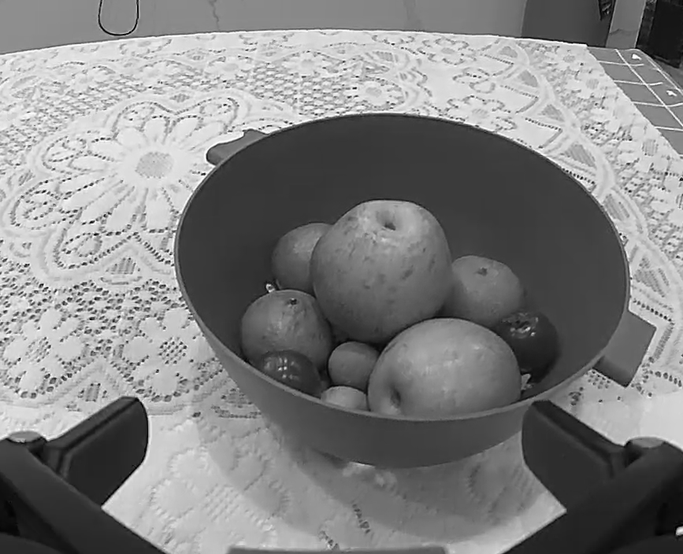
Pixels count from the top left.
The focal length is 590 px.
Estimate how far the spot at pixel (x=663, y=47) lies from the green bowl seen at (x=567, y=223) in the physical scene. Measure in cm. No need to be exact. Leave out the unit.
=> 187
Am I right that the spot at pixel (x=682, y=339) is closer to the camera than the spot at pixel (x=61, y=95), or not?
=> yes
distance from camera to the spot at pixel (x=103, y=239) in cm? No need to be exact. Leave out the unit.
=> 37
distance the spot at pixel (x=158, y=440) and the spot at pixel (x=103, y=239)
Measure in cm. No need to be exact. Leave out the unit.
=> 16
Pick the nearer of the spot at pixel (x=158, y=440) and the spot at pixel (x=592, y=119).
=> spot at pixel (x=158, y=440)
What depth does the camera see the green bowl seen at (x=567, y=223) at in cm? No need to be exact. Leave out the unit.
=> 29
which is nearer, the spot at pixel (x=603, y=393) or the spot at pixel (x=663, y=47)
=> spot at pixel (x=603, y=393)
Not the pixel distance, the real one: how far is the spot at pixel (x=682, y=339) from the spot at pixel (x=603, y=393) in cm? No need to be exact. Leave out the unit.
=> 7
